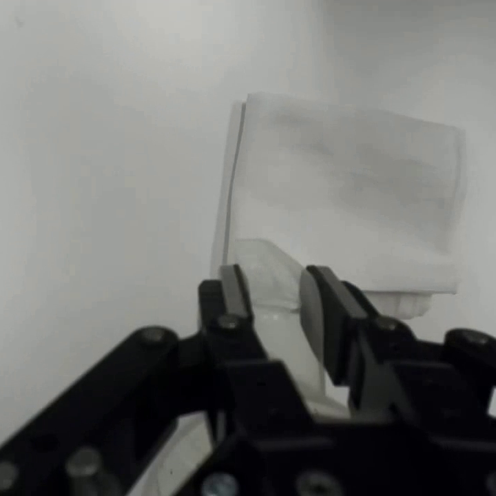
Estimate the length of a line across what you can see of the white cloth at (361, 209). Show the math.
True size ≈ 17.5 cm
Edges: (231, 190), (456, 224)
Size in the image = √((456 − 231)² + (224 − 190)²) = 228 px
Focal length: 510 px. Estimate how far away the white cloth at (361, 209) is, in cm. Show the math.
Depth = focal length × true size ÷ size in the image = 510 × 17.5 ÷ 228 = 39.1 cm
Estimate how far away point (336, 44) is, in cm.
40.8
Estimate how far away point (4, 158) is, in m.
0.380
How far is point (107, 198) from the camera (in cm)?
38.7
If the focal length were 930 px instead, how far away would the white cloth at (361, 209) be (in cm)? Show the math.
Depth = focal length × true size ÷ size in the image = 930 × 17.5 ÷ 228 = 71.4 cm
